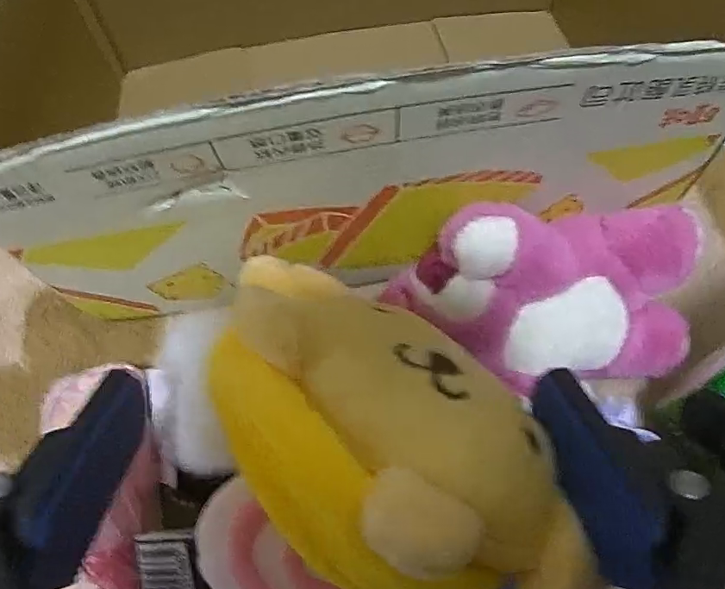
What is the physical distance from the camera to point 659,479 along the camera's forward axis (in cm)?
7.2

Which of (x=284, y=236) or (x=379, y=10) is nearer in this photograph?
(x=284, y=236)

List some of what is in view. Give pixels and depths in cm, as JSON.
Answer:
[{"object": "pink bear plush", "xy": [554, 297], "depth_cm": 15.7}, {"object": "cardboard box", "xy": [347, 151], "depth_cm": 12.0}, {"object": "yellow bear plush", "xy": [399, 427], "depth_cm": 9.2}]

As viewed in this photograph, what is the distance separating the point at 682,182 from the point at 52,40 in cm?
25.5

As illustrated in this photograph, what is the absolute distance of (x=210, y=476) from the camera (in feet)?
0.475

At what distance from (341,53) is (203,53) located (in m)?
0.073

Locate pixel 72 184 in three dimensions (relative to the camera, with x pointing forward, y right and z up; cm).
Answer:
(11.0, -6.8, 2.4)

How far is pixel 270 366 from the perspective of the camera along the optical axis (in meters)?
0.106

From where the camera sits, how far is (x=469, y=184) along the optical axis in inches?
5.73

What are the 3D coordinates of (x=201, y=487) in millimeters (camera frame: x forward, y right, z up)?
(148, -47, -59)

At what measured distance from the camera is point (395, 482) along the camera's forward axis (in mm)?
86

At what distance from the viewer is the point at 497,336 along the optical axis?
15.8 centimetres

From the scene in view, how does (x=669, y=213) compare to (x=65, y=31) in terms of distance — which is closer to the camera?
(x=669, y=213)

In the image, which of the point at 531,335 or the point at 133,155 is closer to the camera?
the point at 133,155

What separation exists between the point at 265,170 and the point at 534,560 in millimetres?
102

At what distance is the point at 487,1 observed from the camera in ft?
0.799

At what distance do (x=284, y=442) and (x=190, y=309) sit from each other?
0.118 m

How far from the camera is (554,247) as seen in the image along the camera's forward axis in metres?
0.153
